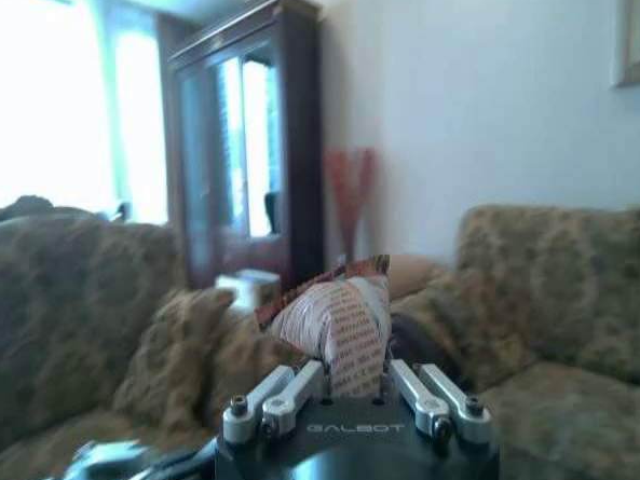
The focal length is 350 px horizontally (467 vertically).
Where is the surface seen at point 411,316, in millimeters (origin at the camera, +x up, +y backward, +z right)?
(-228, -1385, 363)

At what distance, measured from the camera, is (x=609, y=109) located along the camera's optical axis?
1.62m

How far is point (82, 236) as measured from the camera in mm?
1389

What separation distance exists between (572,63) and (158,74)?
3.48 m

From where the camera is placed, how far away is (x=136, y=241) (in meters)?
1.53

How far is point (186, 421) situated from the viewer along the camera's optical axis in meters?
1.17

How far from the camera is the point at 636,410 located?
3.839 ft

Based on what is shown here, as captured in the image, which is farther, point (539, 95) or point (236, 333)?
point (539, 95)

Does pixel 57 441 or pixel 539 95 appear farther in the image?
pixel 539 95

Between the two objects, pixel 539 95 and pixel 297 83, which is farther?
pixel 297 83

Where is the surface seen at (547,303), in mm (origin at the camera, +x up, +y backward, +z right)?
(-212, -1528, 1008)

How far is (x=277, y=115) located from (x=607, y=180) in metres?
1.93

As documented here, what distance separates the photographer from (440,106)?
84.95 inches

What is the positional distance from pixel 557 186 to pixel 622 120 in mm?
328

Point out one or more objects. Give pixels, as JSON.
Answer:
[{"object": "crinkled snack wrapper", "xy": [338, 321]}]

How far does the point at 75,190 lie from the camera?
10.281ft

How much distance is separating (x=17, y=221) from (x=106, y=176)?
222.6 centimetres

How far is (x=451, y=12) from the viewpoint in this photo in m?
2.08
